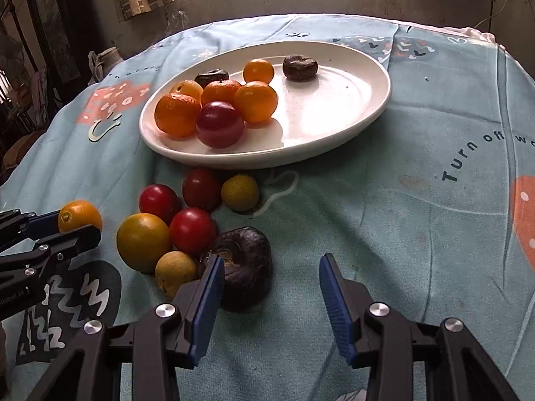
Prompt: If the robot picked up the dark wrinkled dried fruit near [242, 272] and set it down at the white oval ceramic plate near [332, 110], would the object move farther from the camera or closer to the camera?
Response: farther

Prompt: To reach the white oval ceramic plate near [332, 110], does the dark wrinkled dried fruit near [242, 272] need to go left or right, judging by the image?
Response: right

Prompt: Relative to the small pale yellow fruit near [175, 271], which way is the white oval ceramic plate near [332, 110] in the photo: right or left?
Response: right

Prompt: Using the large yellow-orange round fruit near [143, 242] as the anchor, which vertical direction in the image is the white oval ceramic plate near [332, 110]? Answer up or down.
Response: up

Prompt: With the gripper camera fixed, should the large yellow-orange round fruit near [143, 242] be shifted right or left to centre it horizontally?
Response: right

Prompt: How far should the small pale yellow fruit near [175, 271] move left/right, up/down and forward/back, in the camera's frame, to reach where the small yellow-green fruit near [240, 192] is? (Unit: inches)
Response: right by 1, then up by 2, then forward by 1

